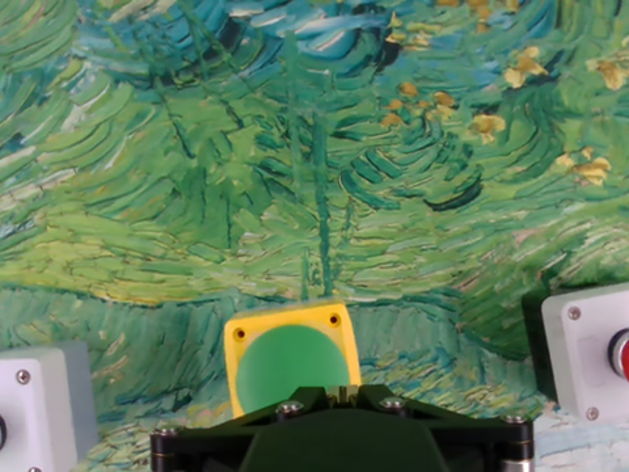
From the camera, how far is the spot at (256, 312)? Roughly is fine.
Answer: 36 cm
depth of the large green dome at pixel (292, 357)
Roughly is fine.
Answer: 32 cm
From the camera's point of view, which is nearer: the spot at (296, 329) or the spot at (209, 59)?
Answer: the spot at (296, 329)
Farther one, the spot at (423, 180) or the spot at (34, 396)?
Answer: the spot at (423, 180)
I need to know: is the spot at (123, 334) over 50 cm from the camera?
Answer: no
Give me the range from the camera to the spot at (312, 129). Roughly is fine.
Answer: 40 cm
